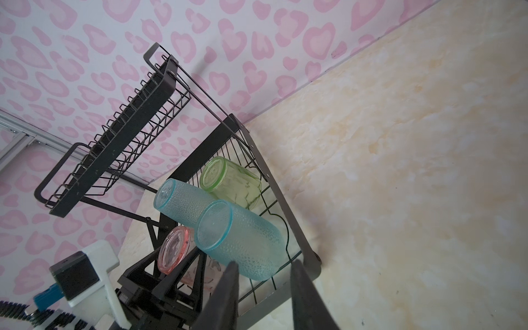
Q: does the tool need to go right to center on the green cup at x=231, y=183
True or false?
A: false
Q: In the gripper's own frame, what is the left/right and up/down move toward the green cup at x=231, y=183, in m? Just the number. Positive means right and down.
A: (-0.053, 0.073)
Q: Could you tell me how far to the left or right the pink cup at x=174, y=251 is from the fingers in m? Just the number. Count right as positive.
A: -0.131
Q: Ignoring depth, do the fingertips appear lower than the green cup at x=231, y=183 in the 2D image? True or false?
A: true
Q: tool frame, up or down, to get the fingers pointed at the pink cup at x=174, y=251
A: down
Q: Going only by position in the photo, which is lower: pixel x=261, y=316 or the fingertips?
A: pixel x=261, y=316
